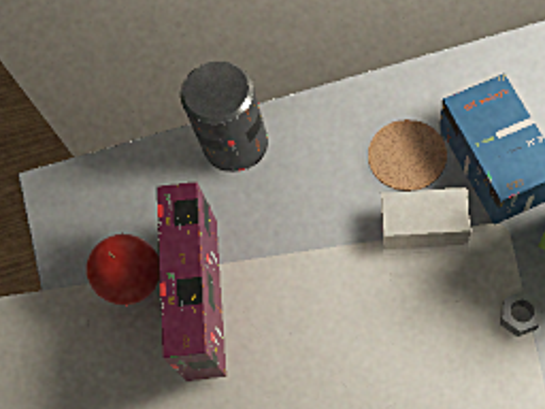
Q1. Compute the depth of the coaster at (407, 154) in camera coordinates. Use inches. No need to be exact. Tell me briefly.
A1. Estimated at 35 in.

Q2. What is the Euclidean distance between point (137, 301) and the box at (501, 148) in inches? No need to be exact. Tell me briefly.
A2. Somewhere around 16 in.

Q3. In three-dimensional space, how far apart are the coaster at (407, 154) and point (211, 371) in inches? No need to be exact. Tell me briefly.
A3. It comes to 13 in.

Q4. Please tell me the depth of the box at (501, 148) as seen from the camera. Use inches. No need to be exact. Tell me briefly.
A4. Looks like 32 in.

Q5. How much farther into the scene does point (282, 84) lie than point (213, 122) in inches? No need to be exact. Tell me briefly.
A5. Depth difference is 18 in.

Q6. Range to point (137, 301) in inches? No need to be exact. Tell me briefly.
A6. Roughly 33 in.

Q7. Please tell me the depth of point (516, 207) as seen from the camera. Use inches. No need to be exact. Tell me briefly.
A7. Roughly 33 in from the viewpoint.

